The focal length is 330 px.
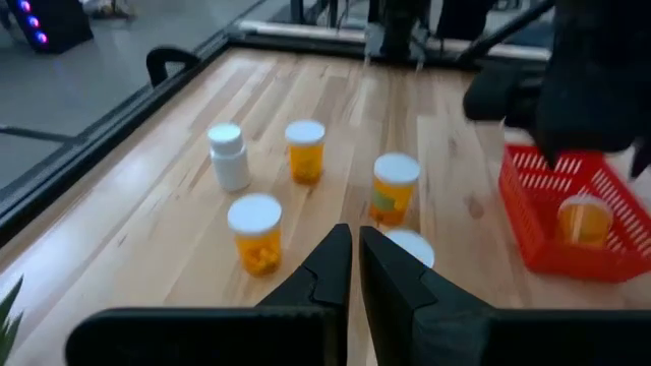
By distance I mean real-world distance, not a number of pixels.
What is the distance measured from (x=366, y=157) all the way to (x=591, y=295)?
10.95 inches

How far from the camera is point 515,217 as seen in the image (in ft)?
1.135

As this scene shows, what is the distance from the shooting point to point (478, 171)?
1.413 feet

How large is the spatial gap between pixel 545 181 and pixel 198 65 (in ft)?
1.974

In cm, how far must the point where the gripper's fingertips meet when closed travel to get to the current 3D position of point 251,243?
18.2

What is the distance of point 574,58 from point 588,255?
17.9 centimetres

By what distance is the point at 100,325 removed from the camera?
0.035 m

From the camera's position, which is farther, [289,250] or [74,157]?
[74,157]

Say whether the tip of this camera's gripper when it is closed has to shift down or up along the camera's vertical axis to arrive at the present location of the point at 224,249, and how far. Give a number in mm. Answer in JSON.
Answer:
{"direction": "down", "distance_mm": 45}

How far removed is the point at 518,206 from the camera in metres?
0.337

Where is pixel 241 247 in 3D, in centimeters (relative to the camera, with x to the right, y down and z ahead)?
(-7.4, 5.3, 28.2)

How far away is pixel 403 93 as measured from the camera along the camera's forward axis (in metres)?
0.594

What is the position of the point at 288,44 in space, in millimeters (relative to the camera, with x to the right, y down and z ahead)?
(-86, -310, 720)

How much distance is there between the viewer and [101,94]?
2397 mm

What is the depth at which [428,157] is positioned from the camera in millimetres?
451

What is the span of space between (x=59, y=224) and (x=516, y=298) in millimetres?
461

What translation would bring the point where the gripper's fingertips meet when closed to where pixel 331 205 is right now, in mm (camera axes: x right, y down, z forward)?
(-6, 4, 267)

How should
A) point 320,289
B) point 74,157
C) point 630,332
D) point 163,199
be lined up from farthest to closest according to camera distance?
point 74,157, point 163,199, point 320,289, point 630,332

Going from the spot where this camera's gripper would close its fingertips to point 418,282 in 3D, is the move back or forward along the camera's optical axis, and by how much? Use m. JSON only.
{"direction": "back", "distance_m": 0.042}

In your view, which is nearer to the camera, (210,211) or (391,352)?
(391,352)

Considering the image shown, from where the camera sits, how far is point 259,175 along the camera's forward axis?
16.26 inches

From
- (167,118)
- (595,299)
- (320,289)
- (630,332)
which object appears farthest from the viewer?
(167,118)

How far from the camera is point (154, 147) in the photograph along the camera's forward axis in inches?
17.61

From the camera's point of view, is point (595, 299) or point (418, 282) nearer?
point (418, 282)

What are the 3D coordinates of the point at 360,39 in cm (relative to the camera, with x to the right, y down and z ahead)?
(7.6, -33.8, 75.8)

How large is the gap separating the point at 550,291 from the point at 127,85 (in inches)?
115.27

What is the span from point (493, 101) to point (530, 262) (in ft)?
0.518
